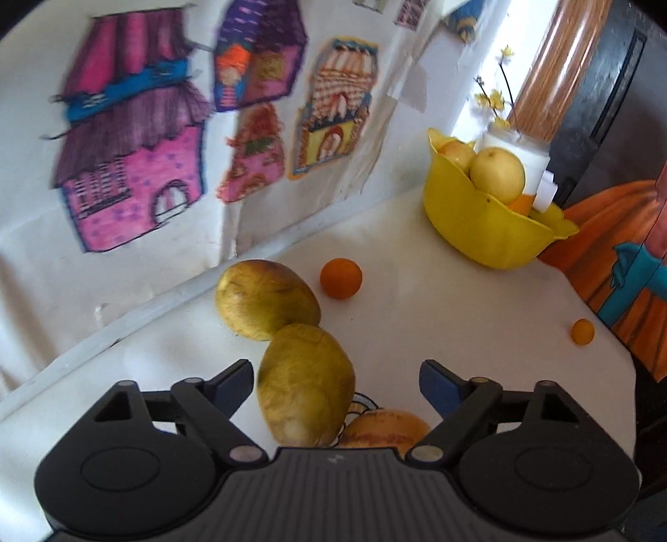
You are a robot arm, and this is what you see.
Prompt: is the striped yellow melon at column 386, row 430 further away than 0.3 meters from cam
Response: No

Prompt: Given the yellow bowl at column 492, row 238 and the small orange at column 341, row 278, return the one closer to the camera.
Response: small orange

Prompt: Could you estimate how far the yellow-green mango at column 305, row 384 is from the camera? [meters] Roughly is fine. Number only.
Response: 0.14

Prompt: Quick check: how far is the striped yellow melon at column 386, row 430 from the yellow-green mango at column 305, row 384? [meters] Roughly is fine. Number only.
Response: 0.05

